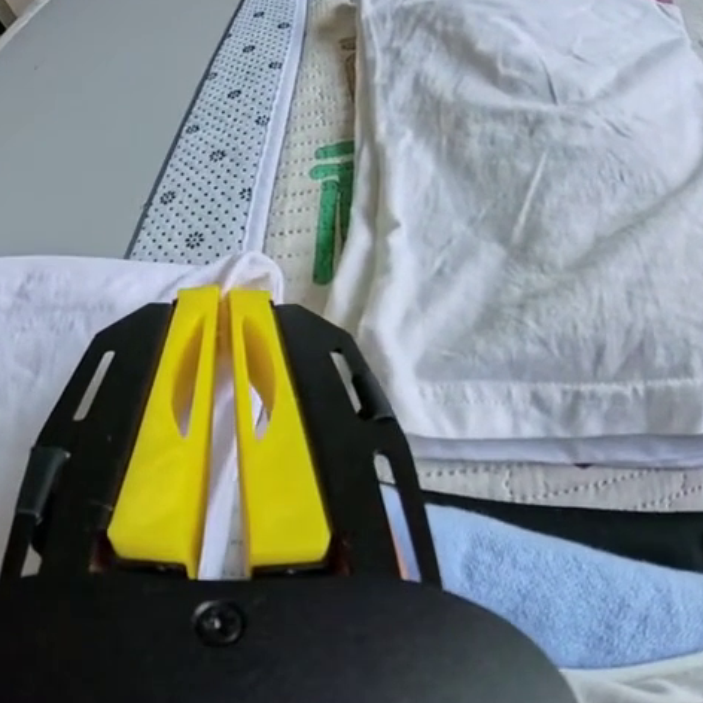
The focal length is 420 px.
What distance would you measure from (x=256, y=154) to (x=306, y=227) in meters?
0.074

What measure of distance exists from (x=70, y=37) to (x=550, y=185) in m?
0.632

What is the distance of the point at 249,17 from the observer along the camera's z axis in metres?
0.340

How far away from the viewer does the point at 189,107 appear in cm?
29.0

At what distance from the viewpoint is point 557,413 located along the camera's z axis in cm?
17.3

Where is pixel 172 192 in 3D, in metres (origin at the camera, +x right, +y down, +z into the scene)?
(-0.120, -0.109, 0.257)

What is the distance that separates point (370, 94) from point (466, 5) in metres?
0.120

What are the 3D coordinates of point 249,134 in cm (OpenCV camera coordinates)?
(-6.8, -15.6, 27.1)

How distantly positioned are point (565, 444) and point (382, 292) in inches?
4.22

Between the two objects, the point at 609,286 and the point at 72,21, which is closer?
the point at 609,286

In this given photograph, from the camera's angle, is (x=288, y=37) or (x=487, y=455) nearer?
(x=487, y=455)

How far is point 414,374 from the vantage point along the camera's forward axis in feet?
0.613

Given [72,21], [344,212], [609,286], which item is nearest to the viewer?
[609,286]

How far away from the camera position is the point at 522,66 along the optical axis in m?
0.235

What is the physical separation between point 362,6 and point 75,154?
284 mm

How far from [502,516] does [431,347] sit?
0.265 ft

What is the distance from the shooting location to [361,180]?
240 mm

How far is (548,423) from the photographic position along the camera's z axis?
0.568ft

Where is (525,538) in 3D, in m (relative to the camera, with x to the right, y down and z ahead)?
(0.071, 0.072, 0.155)

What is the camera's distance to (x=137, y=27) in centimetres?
36.6

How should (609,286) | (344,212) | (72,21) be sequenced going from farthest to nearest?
1. (72,21)
2. (344,212)
3. (609,286)

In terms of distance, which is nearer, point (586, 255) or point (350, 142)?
point (586, 255)

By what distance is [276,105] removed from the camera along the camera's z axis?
11.12 inches
